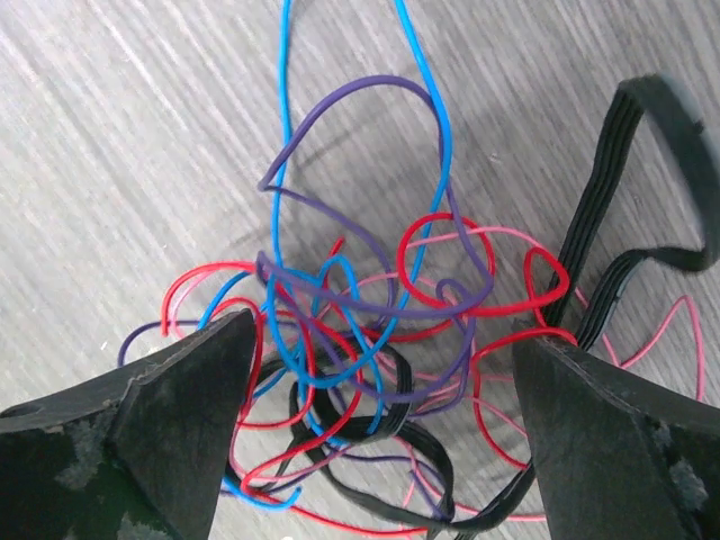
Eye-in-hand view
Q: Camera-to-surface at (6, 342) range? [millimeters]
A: 219 millimetres
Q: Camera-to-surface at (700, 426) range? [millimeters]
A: 64 millimetres
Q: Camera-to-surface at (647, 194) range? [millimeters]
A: 129 millimetres
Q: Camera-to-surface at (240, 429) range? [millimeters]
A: 200 millimetres
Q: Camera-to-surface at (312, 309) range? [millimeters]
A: 161 millimetres
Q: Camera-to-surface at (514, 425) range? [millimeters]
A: 165 millimetres
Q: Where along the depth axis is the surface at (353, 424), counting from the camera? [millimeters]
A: 165 millimetres
